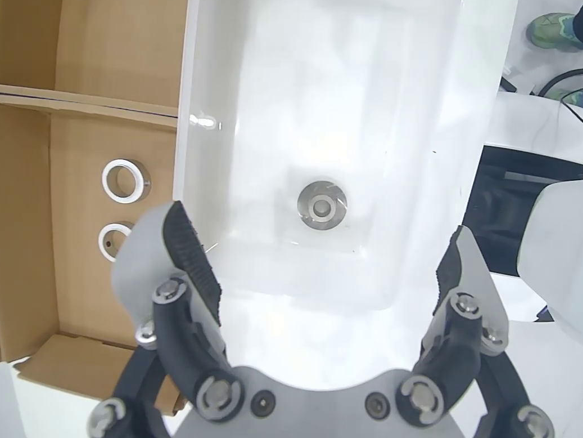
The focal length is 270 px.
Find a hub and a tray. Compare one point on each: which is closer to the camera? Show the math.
Hub: pixel (322, 205), depth ≈ 29.3 cm
Tray: pixel (189, 84), depth ≈ 20.1 cm
Compare the depths: 20.1 < 29.3
Closer: tray
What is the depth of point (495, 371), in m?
0.072
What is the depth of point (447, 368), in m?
0.068
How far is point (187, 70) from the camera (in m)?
0.198
